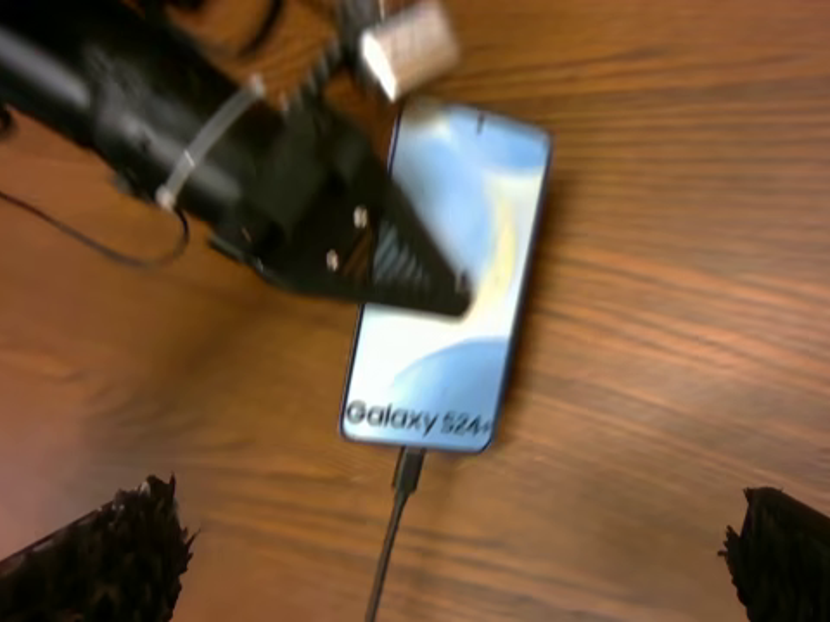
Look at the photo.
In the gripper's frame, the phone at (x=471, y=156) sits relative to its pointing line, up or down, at 3.0 cm up.
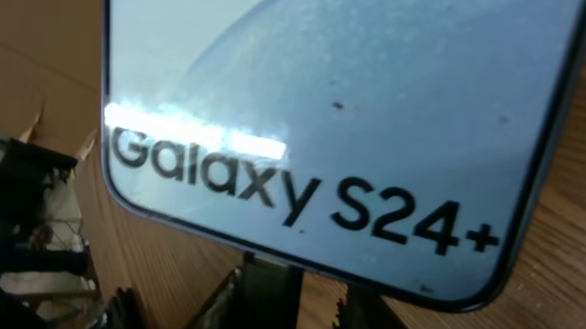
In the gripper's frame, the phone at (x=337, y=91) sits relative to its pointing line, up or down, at 5.8 cm up.
